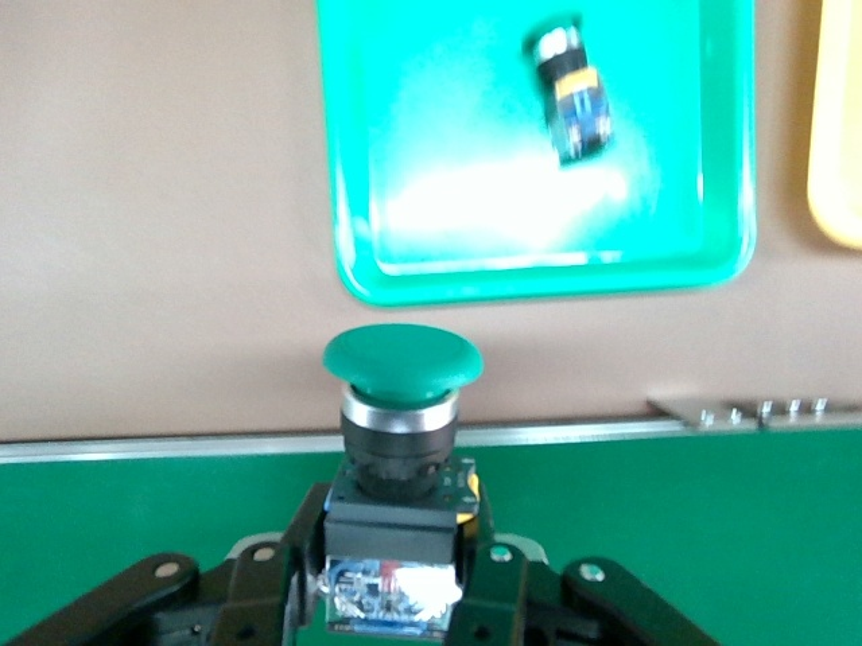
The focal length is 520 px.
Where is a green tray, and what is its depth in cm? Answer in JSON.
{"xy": [455, 205], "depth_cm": 33.7}
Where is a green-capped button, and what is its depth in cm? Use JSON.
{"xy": [399, 364], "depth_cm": 12.2}
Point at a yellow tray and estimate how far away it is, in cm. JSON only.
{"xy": [837, 128], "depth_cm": 29.6}
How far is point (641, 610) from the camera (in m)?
0.10
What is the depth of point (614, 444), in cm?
27.7
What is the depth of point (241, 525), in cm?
29.2
